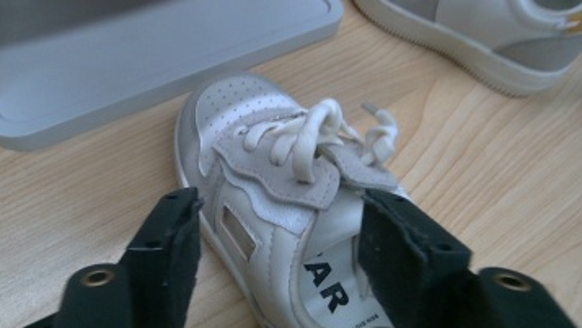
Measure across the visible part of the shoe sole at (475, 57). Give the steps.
True size: about 13.1 cm
Edge pixels: (368, 18), (549, 85)
Size in the image = sqrt((549 - 368)^2 + (85 - 18)^2) = 193 px
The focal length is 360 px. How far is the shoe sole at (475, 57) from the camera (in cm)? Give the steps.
Depth = focal length * true size / size in the image = 360 * 13.1 / 193 = 24.4 cm
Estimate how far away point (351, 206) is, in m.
0.125
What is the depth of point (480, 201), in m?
0.204
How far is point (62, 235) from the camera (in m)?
0.166
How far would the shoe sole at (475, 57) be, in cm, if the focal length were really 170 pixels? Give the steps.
Depth = focal length * true size / size in the image = 170 * 13.1 / 193 = 11.5 cm
